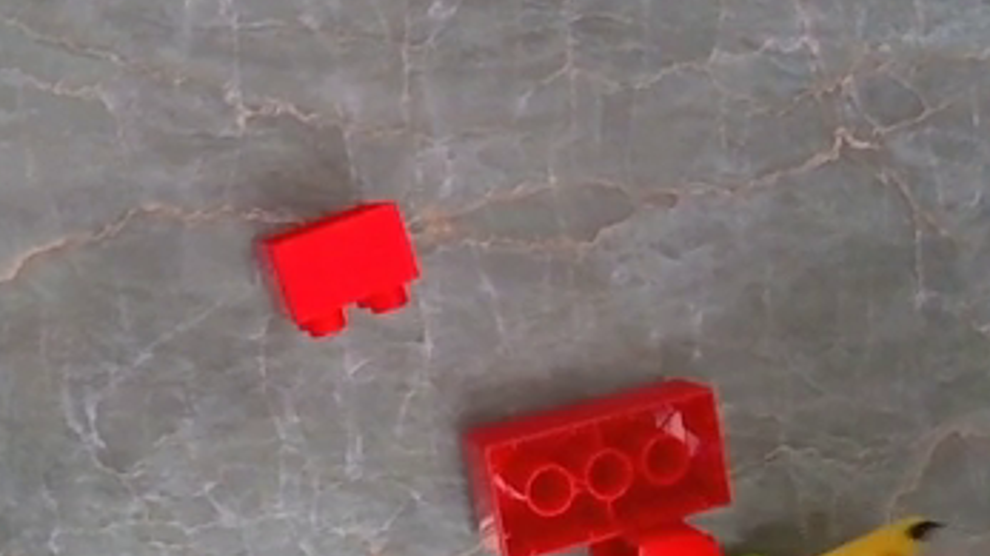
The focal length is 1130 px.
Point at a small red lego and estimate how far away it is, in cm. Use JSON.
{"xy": [346, 258], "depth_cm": 25.9}
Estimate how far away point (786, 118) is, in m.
0.316
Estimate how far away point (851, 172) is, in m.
0.322
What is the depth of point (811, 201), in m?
0.319
